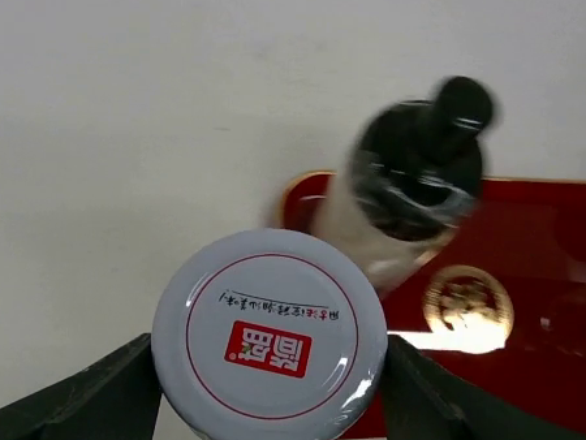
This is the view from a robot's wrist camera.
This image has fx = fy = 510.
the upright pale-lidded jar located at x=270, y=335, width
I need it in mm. 61
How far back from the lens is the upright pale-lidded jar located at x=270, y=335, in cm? 13.1
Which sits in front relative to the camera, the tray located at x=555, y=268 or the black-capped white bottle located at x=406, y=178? black-capped white bottle
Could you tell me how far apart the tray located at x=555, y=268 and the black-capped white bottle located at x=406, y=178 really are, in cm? 18.5
